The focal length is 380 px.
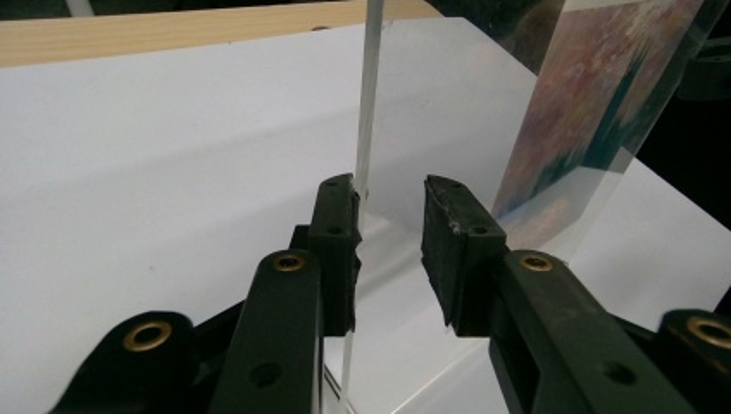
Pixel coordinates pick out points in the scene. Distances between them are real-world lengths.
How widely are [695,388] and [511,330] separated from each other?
0.090 feet

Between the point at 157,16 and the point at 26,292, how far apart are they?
0.340m

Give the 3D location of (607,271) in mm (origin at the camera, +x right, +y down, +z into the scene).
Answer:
(232, 62, 357)

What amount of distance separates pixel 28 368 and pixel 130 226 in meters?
0.095

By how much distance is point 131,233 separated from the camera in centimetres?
25.6

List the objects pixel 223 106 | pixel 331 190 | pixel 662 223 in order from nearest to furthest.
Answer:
pixel 331 190, pixel 223 106, pixel 662 223

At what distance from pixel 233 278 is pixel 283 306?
0.696ft

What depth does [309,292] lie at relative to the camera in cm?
6.5

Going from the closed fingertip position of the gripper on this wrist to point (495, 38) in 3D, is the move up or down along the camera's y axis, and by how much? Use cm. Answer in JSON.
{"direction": "up", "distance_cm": 5.0}

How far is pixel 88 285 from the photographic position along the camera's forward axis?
229mm

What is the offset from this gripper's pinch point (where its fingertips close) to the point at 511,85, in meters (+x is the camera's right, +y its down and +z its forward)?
(0.040, -0.043, 0.015)

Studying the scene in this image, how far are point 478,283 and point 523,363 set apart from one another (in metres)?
0.018

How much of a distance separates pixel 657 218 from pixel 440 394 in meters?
0.363

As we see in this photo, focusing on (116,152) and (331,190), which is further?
(116,152)

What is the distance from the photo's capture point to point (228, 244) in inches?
10.64

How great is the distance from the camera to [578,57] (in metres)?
0.146

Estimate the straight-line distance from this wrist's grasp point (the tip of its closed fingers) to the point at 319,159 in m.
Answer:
0.242

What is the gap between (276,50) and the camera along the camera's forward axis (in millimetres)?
424

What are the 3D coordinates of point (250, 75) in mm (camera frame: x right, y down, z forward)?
(-119, -138, 388)

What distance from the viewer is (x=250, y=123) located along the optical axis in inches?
13.69

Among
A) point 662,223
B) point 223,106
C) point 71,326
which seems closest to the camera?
point 71,326

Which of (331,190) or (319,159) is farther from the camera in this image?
(319,159)

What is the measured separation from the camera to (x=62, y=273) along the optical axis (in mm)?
230

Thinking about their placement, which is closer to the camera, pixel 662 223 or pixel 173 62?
pixel 173 62

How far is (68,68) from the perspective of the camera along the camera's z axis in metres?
0.326

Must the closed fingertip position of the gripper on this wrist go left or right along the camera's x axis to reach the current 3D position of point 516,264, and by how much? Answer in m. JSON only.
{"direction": "right", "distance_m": 0.020}

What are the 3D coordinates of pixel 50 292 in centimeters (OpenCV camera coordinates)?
(-18.8, 5.1, 22.1)
